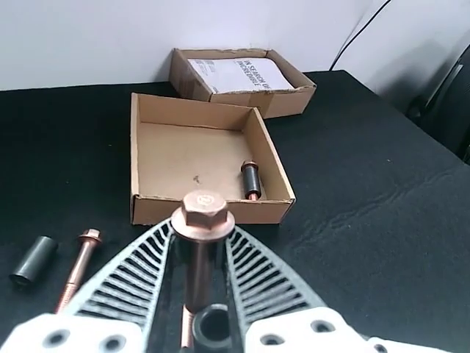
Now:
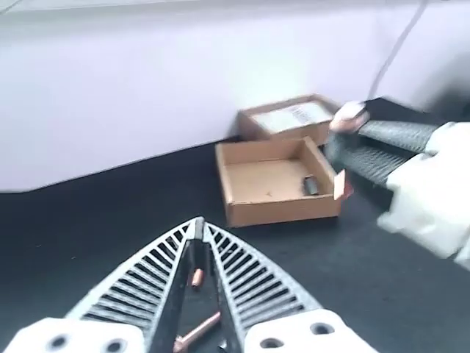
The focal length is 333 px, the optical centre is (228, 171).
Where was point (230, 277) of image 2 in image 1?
on the gripper
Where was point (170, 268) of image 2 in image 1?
on the gripper
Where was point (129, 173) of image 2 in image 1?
out of view
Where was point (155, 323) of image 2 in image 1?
on the gripper
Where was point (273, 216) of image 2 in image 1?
hidden
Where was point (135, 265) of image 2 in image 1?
on the gripper
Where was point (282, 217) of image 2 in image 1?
hidden
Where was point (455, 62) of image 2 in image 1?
[420, 48]
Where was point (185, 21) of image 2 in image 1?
out of view
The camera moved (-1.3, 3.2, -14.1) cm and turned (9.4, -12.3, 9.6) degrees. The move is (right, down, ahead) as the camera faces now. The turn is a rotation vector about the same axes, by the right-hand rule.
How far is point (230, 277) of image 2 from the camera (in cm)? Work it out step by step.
Same point in image 1: it moves with the camera, so can't triangulate
Depth ≈ 9.6 cm
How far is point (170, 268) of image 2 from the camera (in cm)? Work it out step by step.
Same point in image 1: it moves with the camera, so can't triangulate
Depth ≈ 10.0 cm
